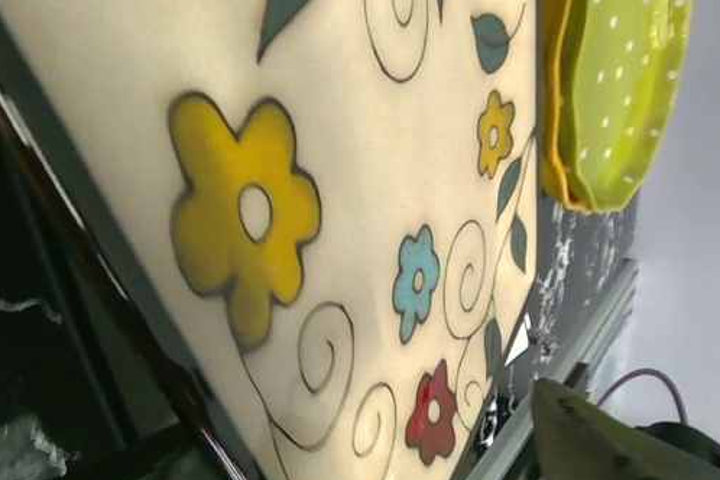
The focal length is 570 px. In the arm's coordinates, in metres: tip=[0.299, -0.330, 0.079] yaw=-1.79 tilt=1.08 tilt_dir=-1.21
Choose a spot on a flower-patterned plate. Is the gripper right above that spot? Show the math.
Flower-patterned plate: pixel (288, 152)
Where the gripper would land: (352, 373)
Offset right in the picture ~ -0.020 m
Offset up in the picture ~ 0.060 m
Picture right, in the arm's axes = (cos(yaw), sin(yaw)) = (cos(-1.79), sin(-1.79)) = (-0.217, -0.976)
Picture up, in the arm's axes = (-sin(yaw), cos(yaw)) = (0.976, -0.217)
Move = offset right * picture right + offset up * picture up = -0.020 * (-0.217, -0.976) + 0.060 * (0.976, -0.217) = (0.063, 0.007) m
Goal = tip + move = (0.299, -0.330) + (0.063, 0.007) = (0.362, -0.323) m
Length of the move = sqrt(0.063**2 + 0.007**2) = 0.063 m
Lined up (within 0.02 m)? 0.063 >= 0.02, so no
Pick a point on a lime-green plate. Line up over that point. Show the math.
Lime-green plate: pixel (625, 45)
Where the gripper would land: (352, 373)
Offset right in the picture ~ 0.306 m
Offset up in the picture ~ 0.109 m
Picture right, in the arm's axes = (cos(yaw), sin(yaw)) = (cos(-1.79), sin(-1.79)) = (-0.217, -0.976)
Picture up, in the arm's axes = (-sin(yaw), cos(yaw)) = (0.976, -0.217)
Move = offset right * picture right + offset up * picture up = 0.306 * (-0.217, -0.976) + 0.109 * (0.976, -0.217) = (0.040, -0.322) m
Goal = tip + move = (0.299, -0.330) + (0.040, -0.322) = (0.339, -0.652) m
Length of the move = sqrt(0.040**2 + (-0.322)**2) = 0.324 m
Lined up before the move (within 0.02 m)? 0.324 >= 0.02, so no
